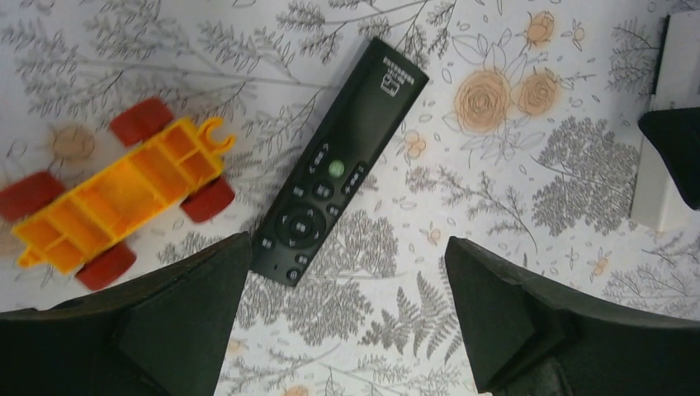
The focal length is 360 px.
I need to move sideways to line up with the black remote control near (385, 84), and the move is 2 cm right.
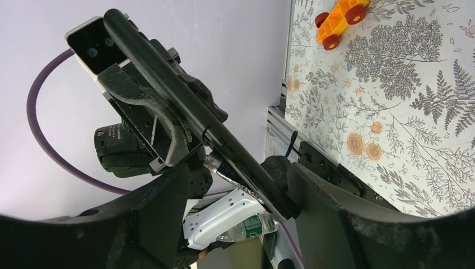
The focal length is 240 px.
I need to move sideways to line up with the orange toy car, and the move is 16 cm right.
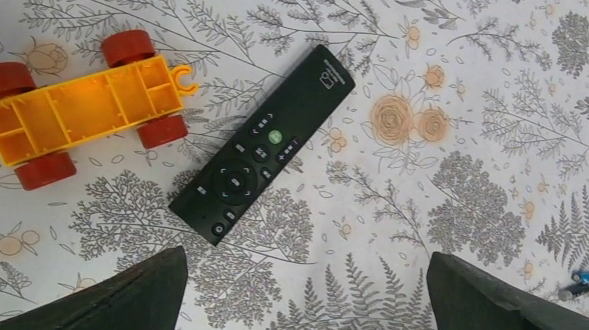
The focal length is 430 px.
I need to move sideways to line up with the remote control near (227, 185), and the move is 5 cm left.
